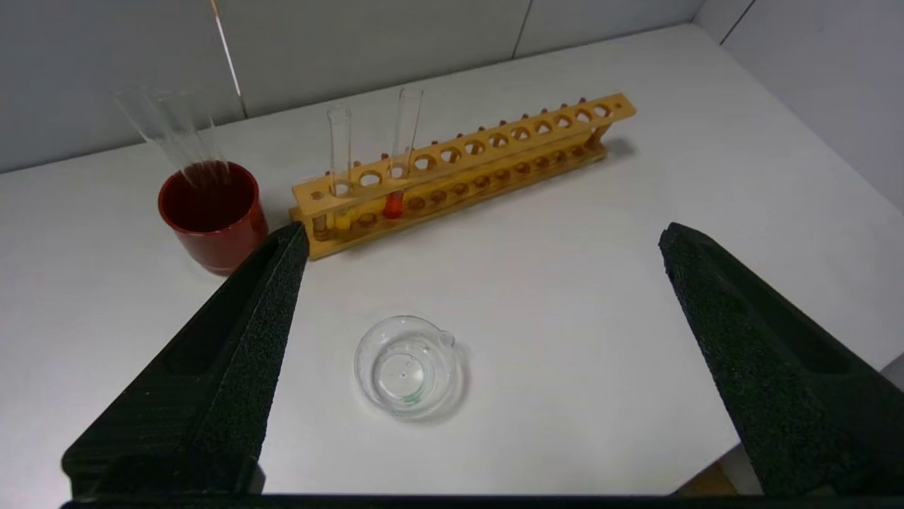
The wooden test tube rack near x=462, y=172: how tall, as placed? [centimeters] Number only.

8.9

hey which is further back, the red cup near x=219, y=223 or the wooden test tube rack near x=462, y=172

wooden test tube rack

